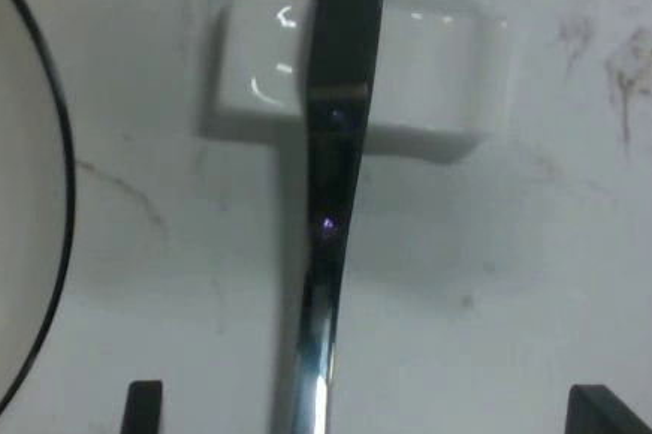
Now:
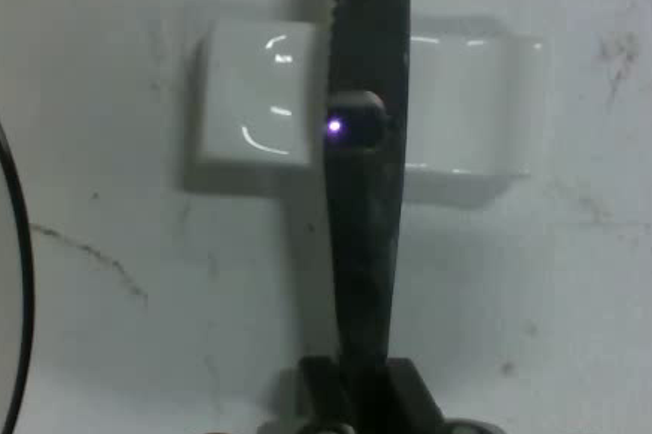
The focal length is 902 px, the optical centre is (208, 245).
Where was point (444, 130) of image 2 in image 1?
[421, 92]
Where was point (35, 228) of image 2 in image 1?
[74, 162]
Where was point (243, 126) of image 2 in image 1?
[253, 80]
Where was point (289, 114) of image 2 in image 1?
[290, 71]
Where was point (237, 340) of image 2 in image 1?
[239, 264]
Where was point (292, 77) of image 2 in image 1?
[294, 39]
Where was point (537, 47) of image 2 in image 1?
[503, 25]
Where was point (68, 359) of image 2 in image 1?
[97, 273]
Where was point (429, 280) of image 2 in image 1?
[405, 221]
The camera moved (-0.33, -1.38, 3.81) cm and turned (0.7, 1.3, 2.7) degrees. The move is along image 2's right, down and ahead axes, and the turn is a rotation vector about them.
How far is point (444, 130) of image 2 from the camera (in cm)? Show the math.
Same point in image 1: (421, 92)
Lens distortion: small
With the camera's turn undone = (421, 92) rotated by (-0.7, -1.3, -2.7) degrees = (392, 95)
Shift in x = 392 - 444 = -52 px
Pixels from centre = 392 - 208 = 184 px
Depth = (focal length · move right - pixels from centre · move ahead) / shift = (902 · (-0.33) - 184 · 3.81) / (-52) = (-297.66 - 701.04) / (-52) = -998.7 / (-52) = 19.2 cm
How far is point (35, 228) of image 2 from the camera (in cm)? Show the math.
Same point in image 1: (74, 162)
Lens distortion: small
With the camera's turn undone = (74, 162) rotated by (-0.7, -1.3, -2.7) degrees = (50, 180)
Shift in y = 180 - 228 = -48 px
Pixels from centre = 180 - 245 = -65 px
Depth = (focal length · move down - pixels from centre · move ahead) / shift = (902 · (-1.38) - (-65) · 3.81) / (-48) = (-1244.76 - (-247.65)) / (-48) = -997.11 / (-48) = 20.8 cm
